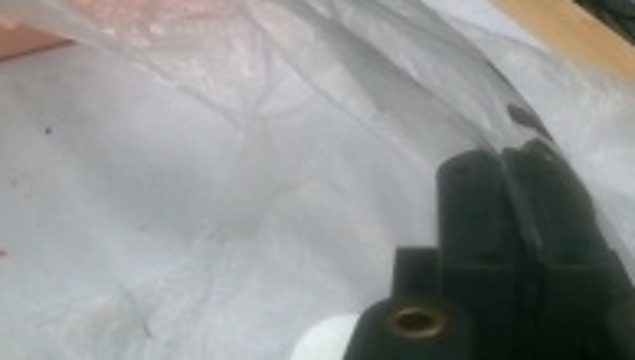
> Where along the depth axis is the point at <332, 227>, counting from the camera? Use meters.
approximately 0.30 m
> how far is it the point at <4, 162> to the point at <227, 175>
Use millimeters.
approximately 83 mm
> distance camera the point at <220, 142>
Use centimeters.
approximately 32 cm
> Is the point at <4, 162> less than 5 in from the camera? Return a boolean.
false
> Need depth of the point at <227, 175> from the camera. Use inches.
approximately 12 in
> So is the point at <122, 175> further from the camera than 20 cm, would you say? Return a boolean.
true
